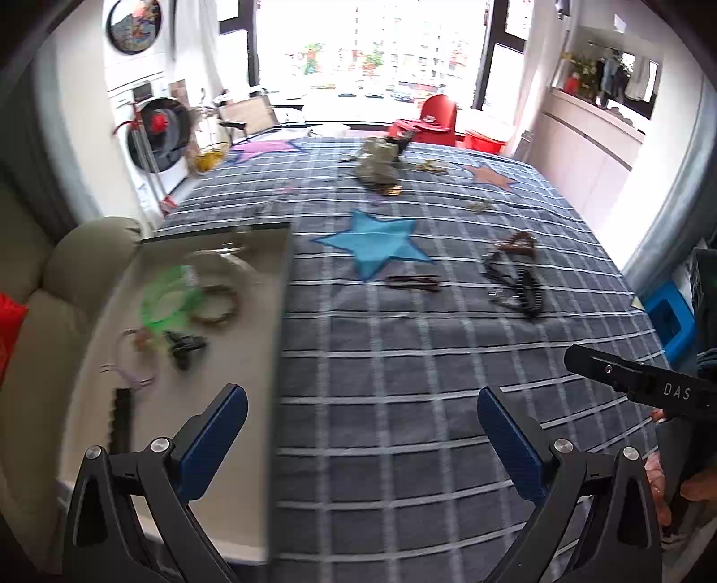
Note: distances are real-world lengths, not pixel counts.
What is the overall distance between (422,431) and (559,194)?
0.61m

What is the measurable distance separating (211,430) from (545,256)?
0.41m

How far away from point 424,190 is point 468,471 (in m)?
0.38

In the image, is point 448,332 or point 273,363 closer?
point 273,363

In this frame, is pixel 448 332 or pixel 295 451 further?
pixel 448 332

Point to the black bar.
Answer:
(637, 381)

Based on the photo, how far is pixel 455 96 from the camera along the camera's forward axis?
1.63 meters

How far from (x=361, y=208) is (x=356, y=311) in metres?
0.17

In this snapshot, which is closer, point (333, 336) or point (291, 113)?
point (333, 336)

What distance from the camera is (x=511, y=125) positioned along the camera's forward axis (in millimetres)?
1511

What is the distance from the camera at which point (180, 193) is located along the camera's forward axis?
58.01 inches

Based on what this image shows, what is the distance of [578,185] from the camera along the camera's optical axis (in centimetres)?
124.3

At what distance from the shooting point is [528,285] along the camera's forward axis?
27.6 centimetres

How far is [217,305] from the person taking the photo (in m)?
0.24

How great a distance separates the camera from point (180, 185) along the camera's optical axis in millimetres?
1539

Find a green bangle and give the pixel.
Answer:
[167, 300]

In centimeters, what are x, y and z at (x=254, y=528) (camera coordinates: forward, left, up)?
(13.1, 7.2, -14.9)

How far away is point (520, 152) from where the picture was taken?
5.380 ft

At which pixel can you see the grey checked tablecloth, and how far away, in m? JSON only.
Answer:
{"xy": [403, 358], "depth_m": 0.221}

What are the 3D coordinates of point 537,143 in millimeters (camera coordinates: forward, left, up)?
(1554, -1370, 1269)
